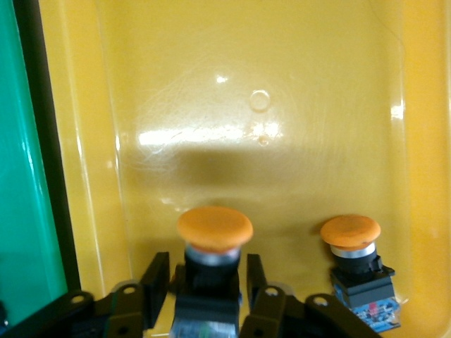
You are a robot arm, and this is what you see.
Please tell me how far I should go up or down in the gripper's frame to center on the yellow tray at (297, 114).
up 96 mm
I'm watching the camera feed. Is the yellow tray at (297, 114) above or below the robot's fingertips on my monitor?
above
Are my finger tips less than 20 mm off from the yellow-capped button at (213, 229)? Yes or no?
no
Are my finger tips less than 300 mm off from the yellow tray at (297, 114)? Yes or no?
yes
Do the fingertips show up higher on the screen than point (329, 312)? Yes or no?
yes
